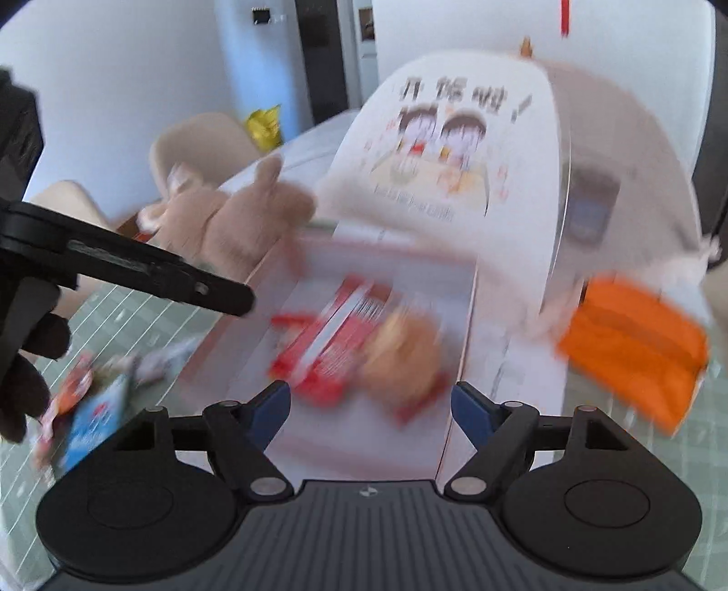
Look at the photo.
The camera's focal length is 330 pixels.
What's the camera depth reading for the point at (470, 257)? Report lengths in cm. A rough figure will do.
approximately 30 centimeters

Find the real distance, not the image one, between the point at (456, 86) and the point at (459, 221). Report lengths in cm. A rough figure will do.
approximately 18 centimeters

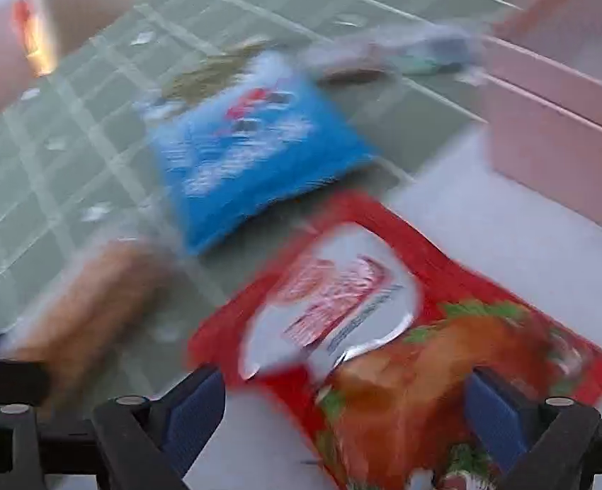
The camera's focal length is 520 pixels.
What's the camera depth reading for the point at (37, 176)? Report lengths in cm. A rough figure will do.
approximately 34 centimeters

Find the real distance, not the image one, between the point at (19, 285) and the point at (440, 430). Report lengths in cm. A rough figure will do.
approximately 26 centimeters

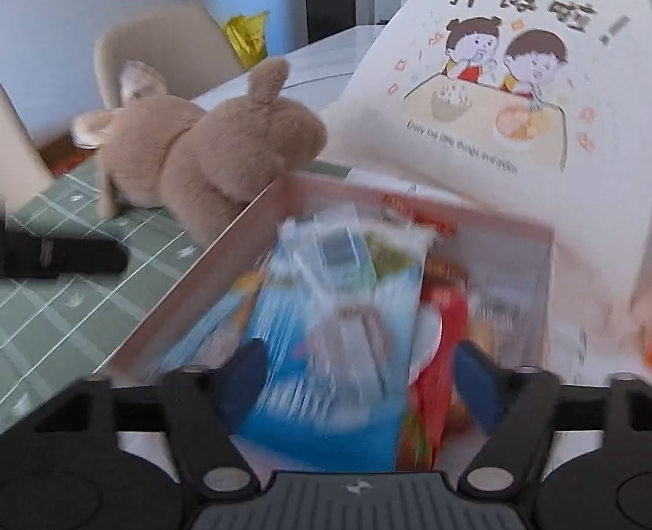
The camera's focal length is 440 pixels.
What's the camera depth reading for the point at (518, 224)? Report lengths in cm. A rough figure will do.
approximately 27 centimeters

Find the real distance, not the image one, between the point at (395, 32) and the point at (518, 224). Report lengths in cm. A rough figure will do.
approximately 27 centimeters

